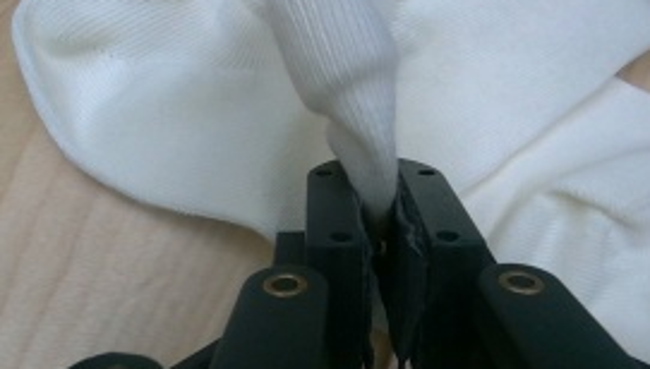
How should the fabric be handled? Pinch it gently but firmly and lift it slowly so that the knit doesn't snag or stretch.
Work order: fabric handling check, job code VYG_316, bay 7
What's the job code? The job code is VYG_316.
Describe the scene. A black two-jawed gripper is pinching a bunched-up piece of white, finely ribbed knit fabric. More white fabric lies spread out behind it on a pale wood-grain surface.
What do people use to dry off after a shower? A towel
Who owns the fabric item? I can't tell who owns it from the photo.
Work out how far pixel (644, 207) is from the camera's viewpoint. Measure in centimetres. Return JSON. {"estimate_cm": 12}
